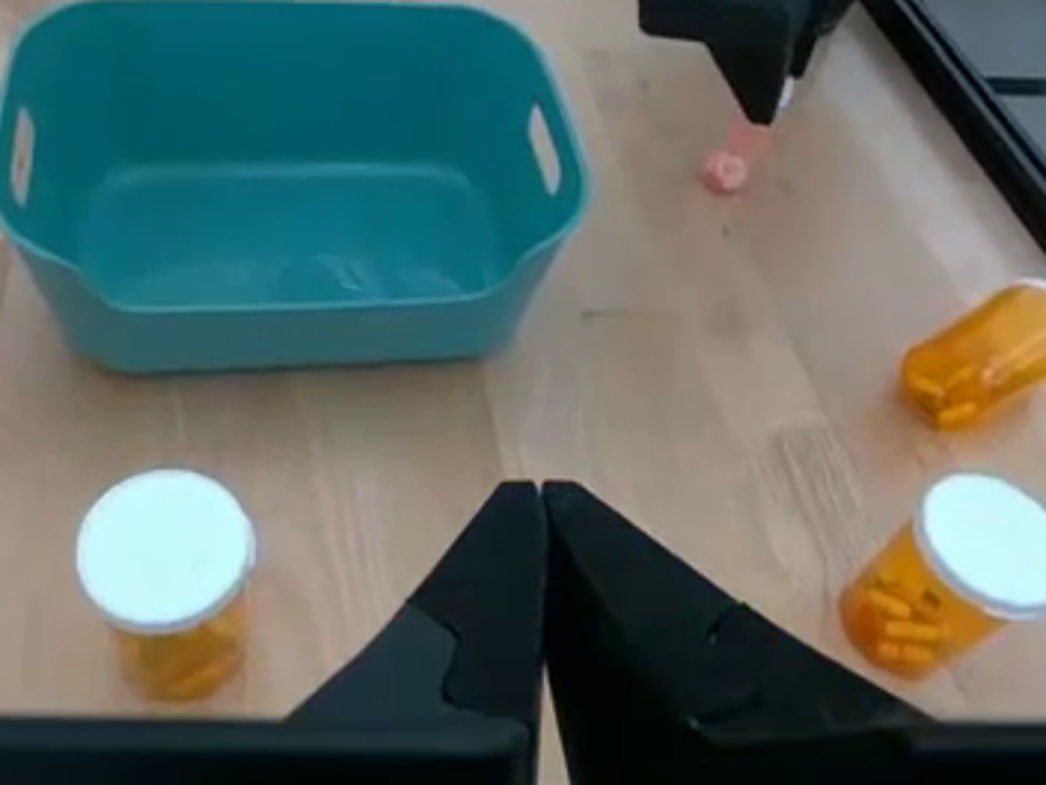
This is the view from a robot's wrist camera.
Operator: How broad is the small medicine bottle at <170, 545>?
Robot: About 4.0 centimeters, judging by the image.
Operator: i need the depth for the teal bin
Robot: About 44.1 centimeters.
